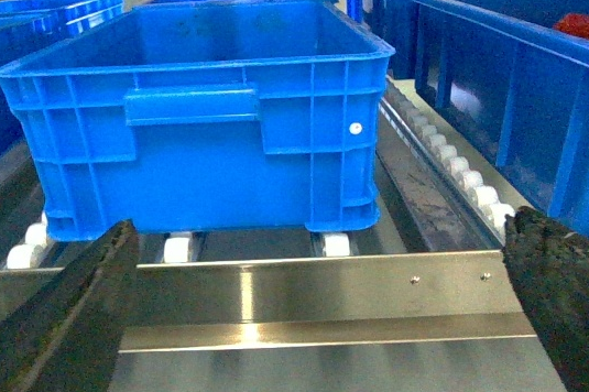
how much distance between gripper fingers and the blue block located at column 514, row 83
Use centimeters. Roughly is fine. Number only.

45

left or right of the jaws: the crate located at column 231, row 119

left

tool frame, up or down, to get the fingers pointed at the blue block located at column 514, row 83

down

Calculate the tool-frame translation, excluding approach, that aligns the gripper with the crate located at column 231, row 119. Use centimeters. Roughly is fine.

left 3, down 8

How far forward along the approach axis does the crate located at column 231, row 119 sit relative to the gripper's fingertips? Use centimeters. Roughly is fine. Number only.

23

